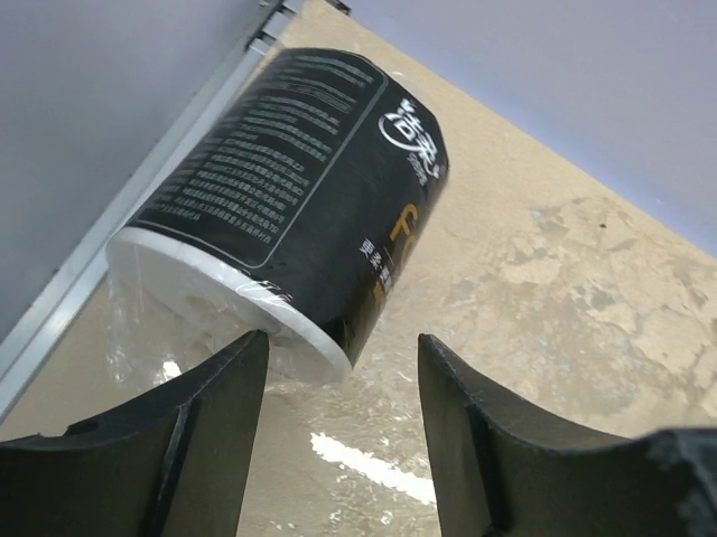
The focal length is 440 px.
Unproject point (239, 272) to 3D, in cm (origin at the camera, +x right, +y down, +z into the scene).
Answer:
(-3.5, 0.0, 12.0)

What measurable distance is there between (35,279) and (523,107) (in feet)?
1.052

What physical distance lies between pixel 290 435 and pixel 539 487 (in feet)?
0.579

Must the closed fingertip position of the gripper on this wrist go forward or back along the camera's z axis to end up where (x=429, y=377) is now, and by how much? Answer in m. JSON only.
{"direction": "back", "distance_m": 0.024}

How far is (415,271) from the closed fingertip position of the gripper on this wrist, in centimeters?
11.9

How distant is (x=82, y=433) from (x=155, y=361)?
13.7 centimetres

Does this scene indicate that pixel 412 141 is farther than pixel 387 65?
No

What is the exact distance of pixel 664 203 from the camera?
345 millimetres

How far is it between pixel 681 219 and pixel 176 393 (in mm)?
400

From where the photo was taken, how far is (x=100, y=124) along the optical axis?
0.200 m

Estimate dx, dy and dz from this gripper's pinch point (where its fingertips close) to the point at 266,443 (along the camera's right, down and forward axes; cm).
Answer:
(-3.9, 5.6, 5.6)

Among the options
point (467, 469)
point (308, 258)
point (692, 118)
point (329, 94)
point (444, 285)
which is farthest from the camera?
point (692, 118)

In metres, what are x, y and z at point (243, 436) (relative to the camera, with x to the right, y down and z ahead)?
(-0.033, 0.045, 0.119)

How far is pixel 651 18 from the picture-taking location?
9.77 inches

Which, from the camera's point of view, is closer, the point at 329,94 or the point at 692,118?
the point at 329,94

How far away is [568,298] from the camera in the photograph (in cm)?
29.3

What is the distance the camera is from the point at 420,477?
22.5 centimetres

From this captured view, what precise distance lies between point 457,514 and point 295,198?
93mm

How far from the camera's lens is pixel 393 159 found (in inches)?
5.95

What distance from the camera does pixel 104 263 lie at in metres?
0.207

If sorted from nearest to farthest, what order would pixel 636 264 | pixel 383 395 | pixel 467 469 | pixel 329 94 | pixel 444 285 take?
pixel 467 469
pixel 329 94
pixel 383 395
pixel 444 285
pixel 636 264

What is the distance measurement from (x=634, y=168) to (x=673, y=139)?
33 millimetres

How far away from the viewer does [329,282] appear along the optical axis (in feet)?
0.423

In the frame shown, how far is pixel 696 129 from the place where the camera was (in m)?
0.291

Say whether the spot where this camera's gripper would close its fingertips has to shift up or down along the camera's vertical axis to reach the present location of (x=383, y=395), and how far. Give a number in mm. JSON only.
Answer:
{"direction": "down", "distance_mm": 41}

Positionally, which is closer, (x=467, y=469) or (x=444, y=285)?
(x=467, y=469)

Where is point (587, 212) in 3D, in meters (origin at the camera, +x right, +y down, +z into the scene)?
(0.165, -0.045, 0.323)
